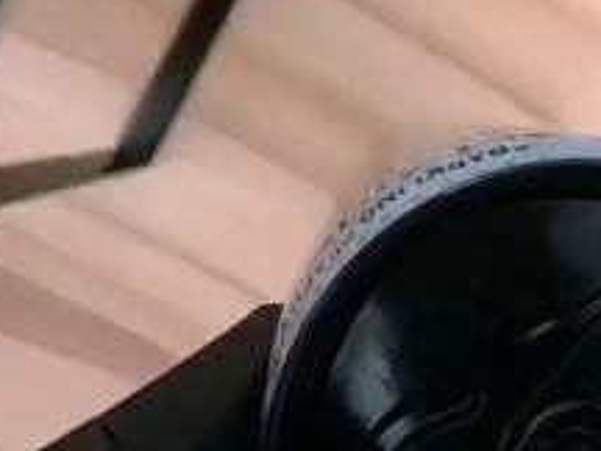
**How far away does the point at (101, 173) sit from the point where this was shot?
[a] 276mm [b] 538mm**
a

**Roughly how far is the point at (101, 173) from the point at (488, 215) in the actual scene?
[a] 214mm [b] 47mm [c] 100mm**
a

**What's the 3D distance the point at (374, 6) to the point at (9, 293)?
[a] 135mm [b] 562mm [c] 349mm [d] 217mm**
a

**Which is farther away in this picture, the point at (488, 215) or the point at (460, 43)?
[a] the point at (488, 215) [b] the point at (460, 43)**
b

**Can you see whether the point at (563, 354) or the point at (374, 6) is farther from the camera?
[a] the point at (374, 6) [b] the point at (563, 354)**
a

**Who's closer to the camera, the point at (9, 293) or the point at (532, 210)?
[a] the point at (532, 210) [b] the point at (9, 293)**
a

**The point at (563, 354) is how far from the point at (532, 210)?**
13mm

